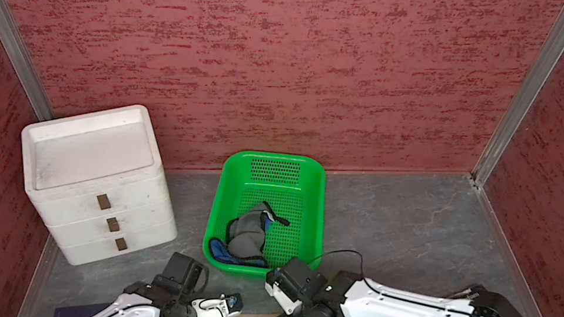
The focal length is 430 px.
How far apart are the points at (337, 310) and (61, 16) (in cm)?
83.3
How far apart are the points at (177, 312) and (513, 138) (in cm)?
98.2
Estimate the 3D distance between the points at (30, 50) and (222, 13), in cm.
45.5
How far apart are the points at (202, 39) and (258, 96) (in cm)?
19.8
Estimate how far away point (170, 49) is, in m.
0.969
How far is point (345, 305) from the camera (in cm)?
62.0
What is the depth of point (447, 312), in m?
0.519
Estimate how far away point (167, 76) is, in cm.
102.4
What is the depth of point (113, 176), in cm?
88.3
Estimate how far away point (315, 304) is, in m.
0.673
